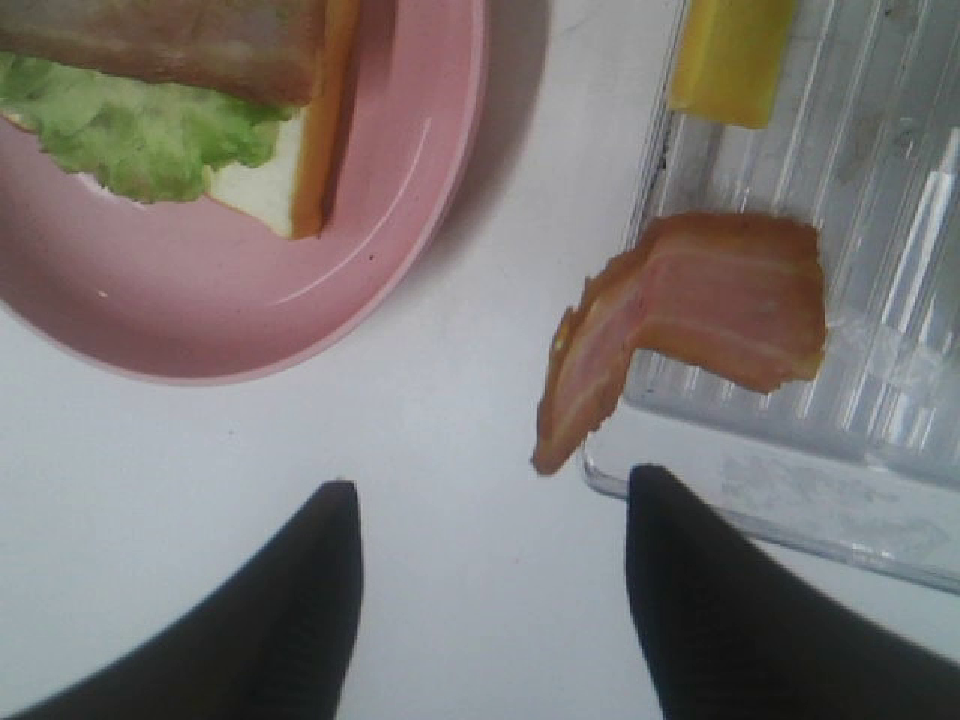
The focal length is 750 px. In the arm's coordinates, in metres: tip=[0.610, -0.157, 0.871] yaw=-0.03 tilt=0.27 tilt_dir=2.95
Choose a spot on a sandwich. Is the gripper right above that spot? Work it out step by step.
Sandwich: pixel (177, 101)
Where the gripper would land: (523, 432)
Offset right in the picture ≈ -0.122 m
Offset up in the picture ≈ 0.060 m
Picture right, in the arm's axes = (cos(yaw), sin(yaw)) = (cos(-0.03), sin(-0.03)) = (1.000, -0.030)
Picture up, in the arm's axes = (-sin(yaw), cos(yaw)) = (0.030, 1.000)
Move = offset right × picture right + offset up × picture up = -0.122 × (1.000, -0.030) + 0.060 × (0.030, 1.000) = (-0.120, 0.064) m
Target = tip + move = (0.610, -0.157) + (-0.120, 0.064) = (0.490, -0.093) m
Length of the move = √((-0.120)² + 0.064²) = 0.136 m
Lined up (within 0.02 m)? 0.136 ≥ 0.02, so no
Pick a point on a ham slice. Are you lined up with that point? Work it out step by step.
Ham slice: pixel (245, 48)
Where the gripper would land: (523, 432)
Offset right in the picture ≈ -0.095 m
Offset up in the picture ≈ 0.075 m
Picture right, in the arm's axes = (cos(yaw), sin(yaw)) = (cos(-0.03), sin(-0.03)) = (1.000, -0.030)
Picture up, in the arm's axes = (-sin(yaw), cos(yaw)) = (0.030, 1.000)
Move = offset right × picture right + offset up × picture up = -0.095 × (1.000, -0.030) + 0.075 × (0.030, 1.000) = (-0.093, 0.078) m
Target = tip + move = (0.610, -0.157) + (-0.093, 0.078) = (0.517, -0.079) m
Length of the move = √((-0.093)² + 0.078²) = 0.121 m
Lined up (within 0.02 m)? 0.121 ≥ 0.02, so no
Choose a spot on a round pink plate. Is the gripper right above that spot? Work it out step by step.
Round pink plate: pixel (158, 291)
Where the gripper would land: (523, 432)
Offset right in the picture ≈ -0.147 m
Offset up in the picture ≈ -0.004 m
Picture right, in the arm's axes = (cos(yaw), sin(yaw)) = (cos(-0.03), sin(-0.03)) = (1.000, -0.030)
Picture up, in the arm's axes = (-sin(yaw), cos(yaw)) = (0.030, 1.000)
Move = offset right × picture right + offset up × picture up = -0.147 × (1.000, -0.030) + (-0.004) × (0.030, 1.000) = (-0.147, 0.000) m
Target = tip + move = (0.610, -0.157) + (-0.147, 0.000) = (0.463, -0.157) m
Length of the move = √((-0.147)² + 0.000²) = 0.147 m
Lined up (within 0.02 m)? 0.147 ≥ 0.02, so no
